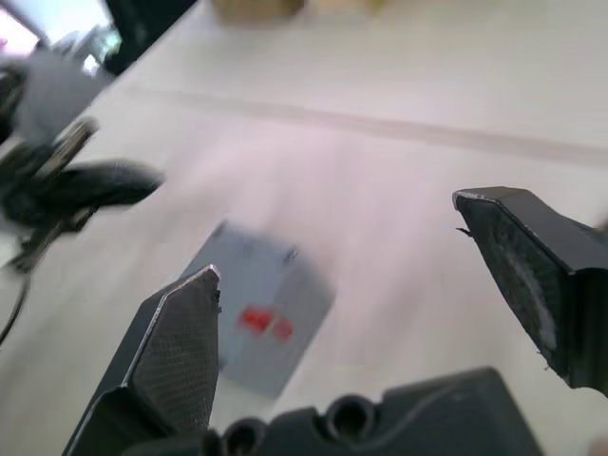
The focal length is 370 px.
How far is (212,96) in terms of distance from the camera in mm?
429

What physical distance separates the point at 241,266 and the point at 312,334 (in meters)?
0.06

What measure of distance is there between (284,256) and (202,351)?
10.0 cm

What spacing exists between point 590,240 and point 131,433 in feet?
0.29

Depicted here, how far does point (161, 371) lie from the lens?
71 millimetres

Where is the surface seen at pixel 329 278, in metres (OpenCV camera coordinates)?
(0.015, 0.033, 0.236)

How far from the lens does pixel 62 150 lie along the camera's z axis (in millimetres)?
240

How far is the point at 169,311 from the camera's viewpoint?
0.265 ft

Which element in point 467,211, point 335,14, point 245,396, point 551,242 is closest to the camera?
point 551,242

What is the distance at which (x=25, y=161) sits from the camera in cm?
23.2

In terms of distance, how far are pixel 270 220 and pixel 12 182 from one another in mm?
166

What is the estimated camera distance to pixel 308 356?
20.7 cm

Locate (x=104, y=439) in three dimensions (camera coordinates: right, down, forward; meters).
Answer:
(-0.033, 0.035, 0.061)

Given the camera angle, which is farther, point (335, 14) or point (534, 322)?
point (335, 14)

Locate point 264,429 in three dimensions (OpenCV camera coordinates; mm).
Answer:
(-6, 29, 52)

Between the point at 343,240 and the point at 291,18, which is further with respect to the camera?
the point at 291,18

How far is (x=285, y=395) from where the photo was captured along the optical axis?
19.6cm

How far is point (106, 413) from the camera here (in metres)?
0.06

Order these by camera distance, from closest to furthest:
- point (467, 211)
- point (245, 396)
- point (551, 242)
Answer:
point (551, 242)
point (467, 211)
point (245, 396)

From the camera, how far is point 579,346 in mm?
66

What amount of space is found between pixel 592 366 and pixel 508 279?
22 mm

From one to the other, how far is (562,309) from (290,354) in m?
0.15

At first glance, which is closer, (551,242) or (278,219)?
(551,242)
